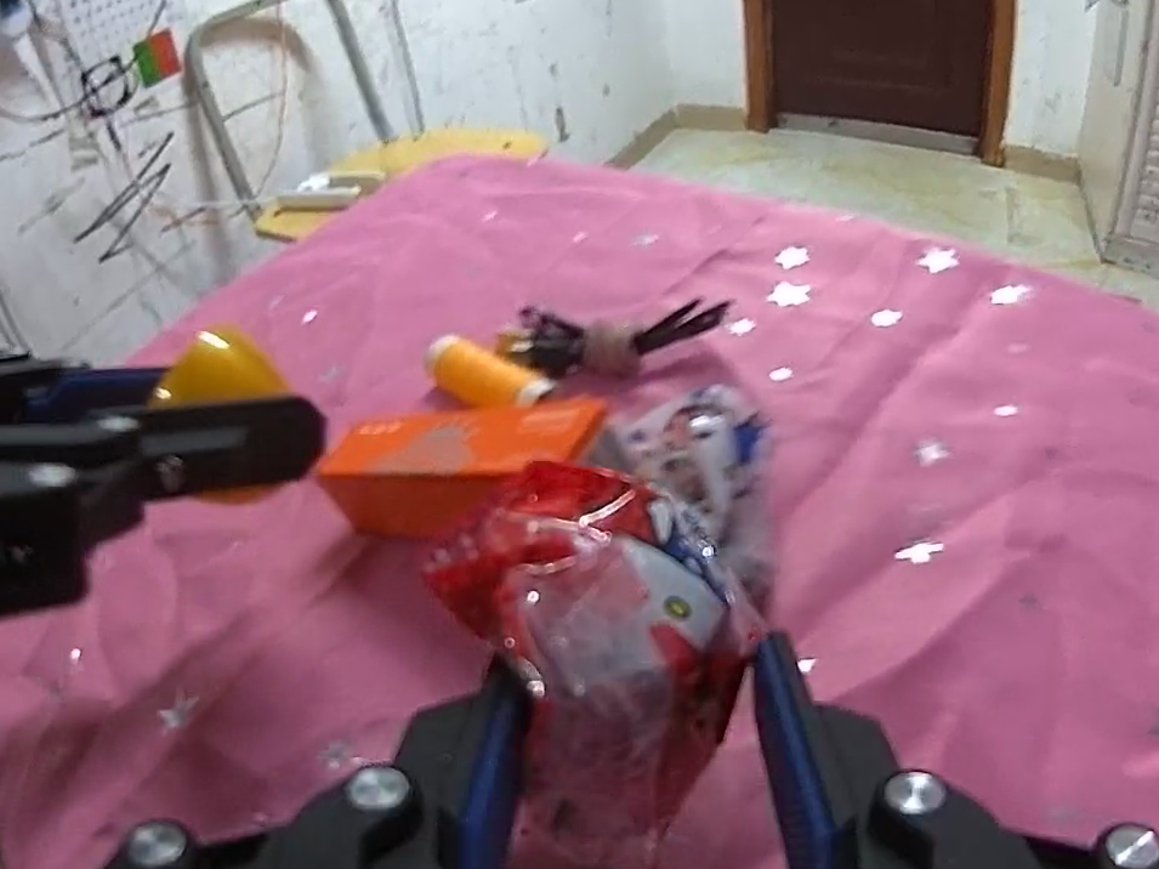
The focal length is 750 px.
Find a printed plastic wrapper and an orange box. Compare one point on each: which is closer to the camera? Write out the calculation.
Printed plastic wrapper: pixel (579, 572), depth ≈ 10.7 cm
Orange box: pixel (410, 473), depth ≈ 16.9 cm
Depths: 10.7 < 16.9
Closer to the camera: printed plastic wrapper
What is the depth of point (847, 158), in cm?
222.7
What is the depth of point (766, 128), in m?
2.43
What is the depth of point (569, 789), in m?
0.10
